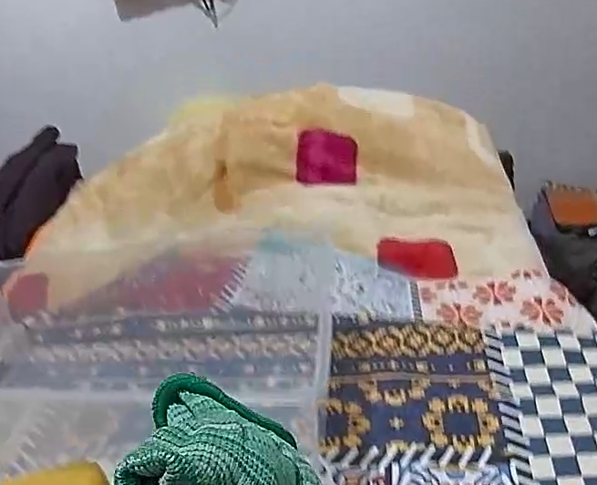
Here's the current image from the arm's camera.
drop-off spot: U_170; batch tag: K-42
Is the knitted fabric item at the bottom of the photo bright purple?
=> No, the knitted fabric item at the bottom is green.
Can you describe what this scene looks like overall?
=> A patchwork-patterned cover is spread out in front of a plain greyish wall, with a fuzzy cream and tan blanket heaped behind it. A clear plastic-looking item and a bunched-up knitted fabric are in the foreground. Dark items sit off to both sides.
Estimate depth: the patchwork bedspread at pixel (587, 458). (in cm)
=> 25.4 centimeters.
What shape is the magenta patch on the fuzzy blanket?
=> It is roughly a square with rounded corners.
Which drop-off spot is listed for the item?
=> The drop-off spot listed is U_170.
